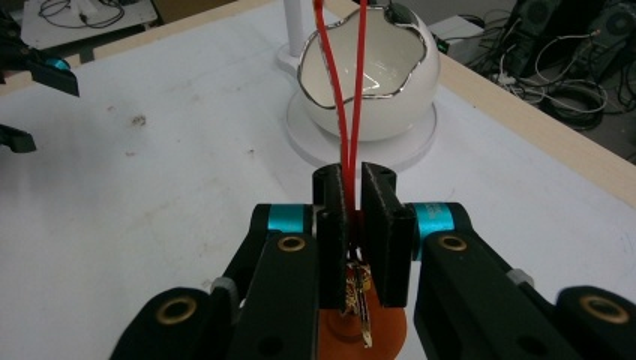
The point at (48,185) has a depth from the camera of 0.337m.
The depth gap between the point at (540,288) and the farther point at (387,143) is 0.072m.
In this image, the depth of the point at (29,21) is roughly 1.835m.
The point at (308,102) lies at a distance from the point at (29,21) of about 2.378m.
The extra depth of the point at (129,78) over the point at (336,152) is 0.129m.
The distance between the camera and the point at (308,102) comes out to 0.300m.
